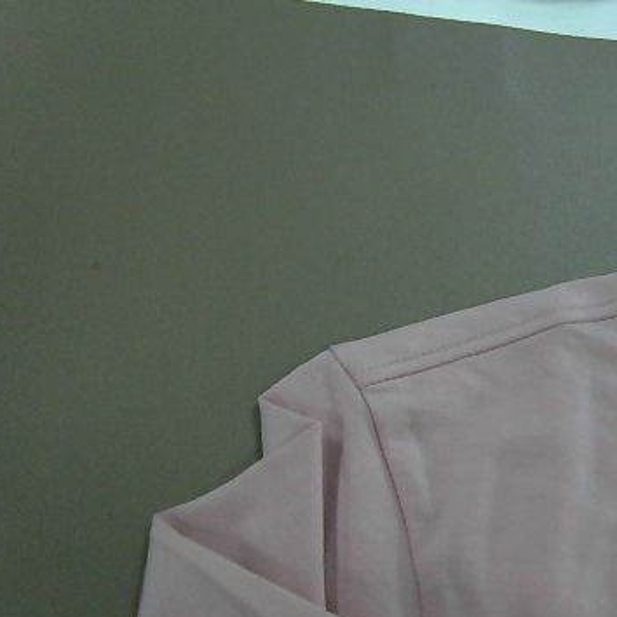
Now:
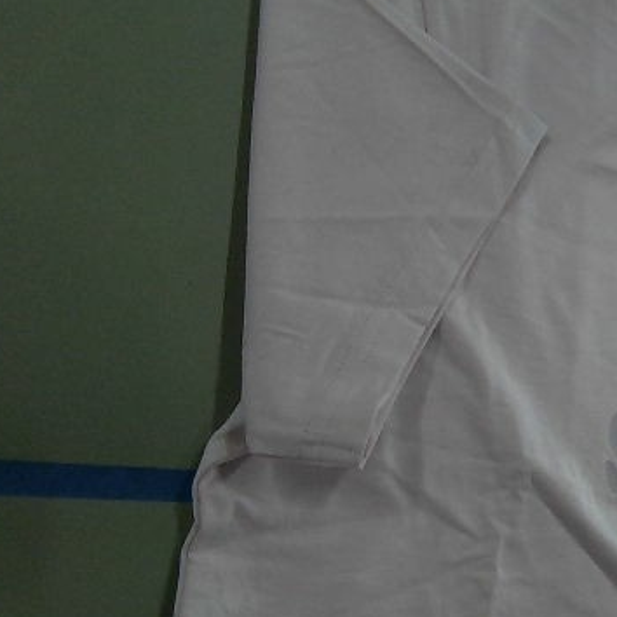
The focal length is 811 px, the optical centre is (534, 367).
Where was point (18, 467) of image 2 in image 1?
out of view
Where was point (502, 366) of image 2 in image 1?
out of view
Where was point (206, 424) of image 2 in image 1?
out of view
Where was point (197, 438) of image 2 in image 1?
out of view
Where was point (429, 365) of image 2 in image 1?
out of view
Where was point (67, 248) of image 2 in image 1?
out of view
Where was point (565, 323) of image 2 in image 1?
out of view
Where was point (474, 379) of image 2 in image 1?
out of view
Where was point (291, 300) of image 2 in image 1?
out of view
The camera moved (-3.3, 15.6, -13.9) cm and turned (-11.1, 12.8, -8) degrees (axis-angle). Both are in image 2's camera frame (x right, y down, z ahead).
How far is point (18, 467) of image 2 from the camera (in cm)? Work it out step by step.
In image 1: out of view, so can't triangulate
Depth by eye ≈ 23.2 cm
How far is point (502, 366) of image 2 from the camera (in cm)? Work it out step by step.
In image 1: out of view, so can't triangulate
Depth by eye ≈ 31.0 cm
